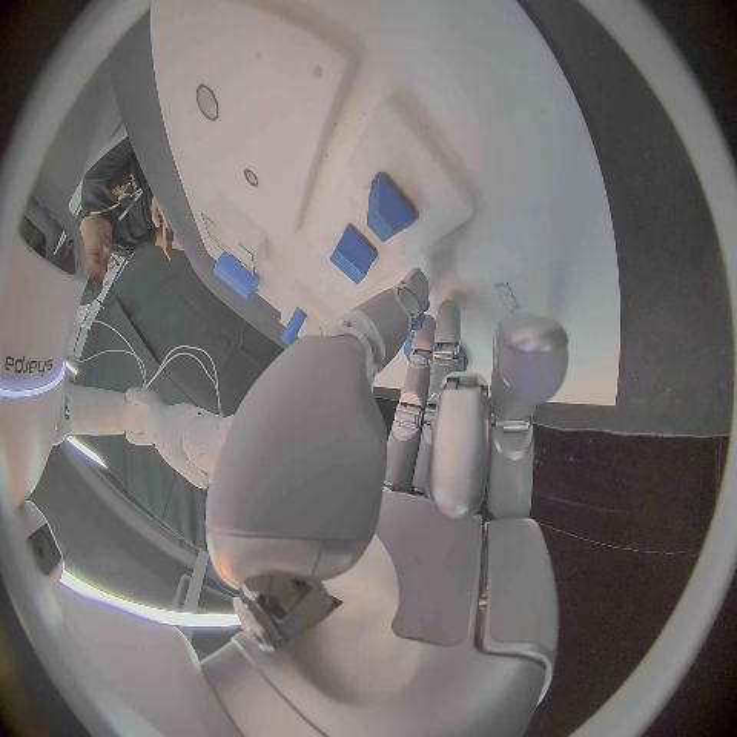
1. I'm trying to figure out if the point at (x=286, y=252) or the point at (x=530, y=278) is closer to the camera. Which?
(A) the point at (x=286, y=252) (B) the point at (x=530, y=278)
(B)
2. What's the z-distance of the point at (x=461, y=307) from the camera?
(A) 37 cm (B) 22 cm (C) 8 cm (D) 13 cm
(D)
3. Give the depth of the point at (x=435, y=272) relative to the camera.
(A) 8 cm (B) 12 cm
(B)
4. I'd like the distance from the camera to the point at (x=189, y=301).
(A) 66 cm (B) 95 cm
(B)
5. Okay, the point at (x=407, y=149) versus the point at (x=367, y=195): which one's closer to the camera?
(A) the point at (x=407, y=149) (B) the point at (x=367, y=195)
(A)
